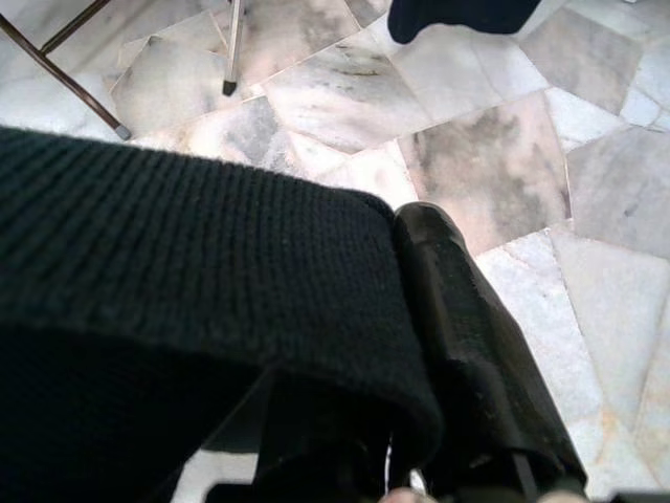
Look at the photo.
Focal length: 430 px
<question>Looking at this photo, what's the depth of point x=427, y=91 in inches? Number only.</question>
<answer>37.4</answer>
<question>Not the pixel distance, the real one: how far is point x=142, y=41 from point x=427, y=91 in inches? Number only.</question>
<answer>27.4</answer>
<question>depth from camera for point x=305, y=119
Measure in inches. Number only.</question>
<answer>36.2</answer>
<question>How much distance separates the camera from point x=606, y=333 in inches? Number only.</question>
<answer>29.0</answer>
